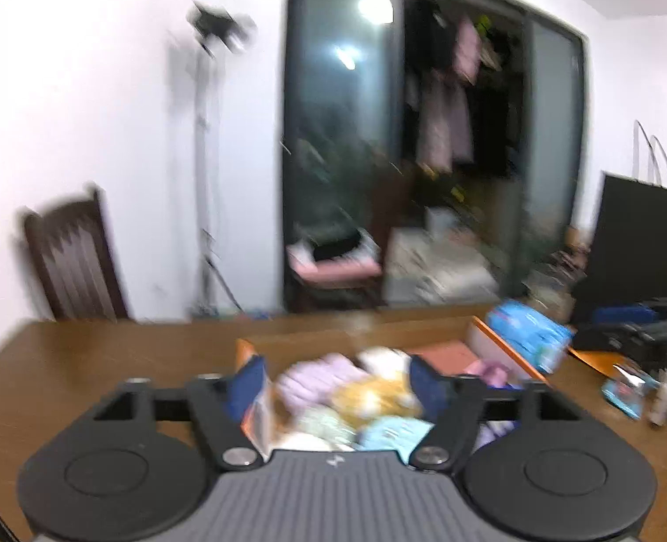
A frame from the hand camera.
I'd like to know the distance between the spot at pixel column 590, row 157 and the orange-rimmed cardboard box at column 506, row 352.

253.5cm

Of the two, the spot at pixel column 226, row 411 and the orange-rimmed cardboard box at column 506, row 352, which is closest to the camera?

The spot at pixel column 226, row 411

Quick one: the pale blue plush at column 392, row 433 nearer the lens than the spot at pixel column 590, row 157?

Yes

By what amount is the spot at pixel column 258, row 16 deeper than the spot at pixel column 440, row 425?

124.1cm

